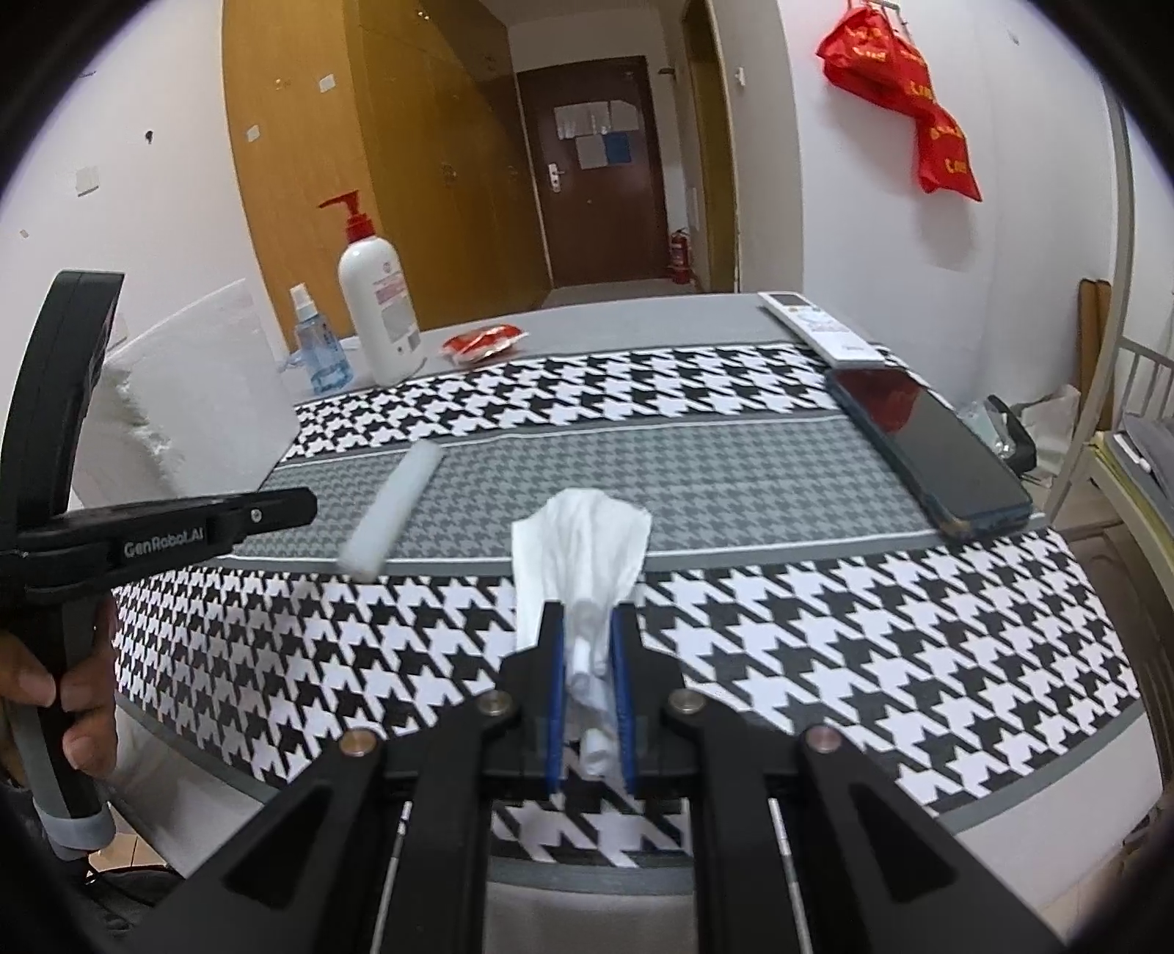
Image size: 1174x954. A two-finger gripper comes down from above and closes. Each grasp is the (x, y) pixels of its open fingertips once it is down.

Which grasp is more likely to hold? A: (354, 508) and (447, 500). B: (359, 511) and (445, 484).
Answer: A

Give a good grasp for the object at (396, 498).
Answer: [[352, 508], [442, 511]]

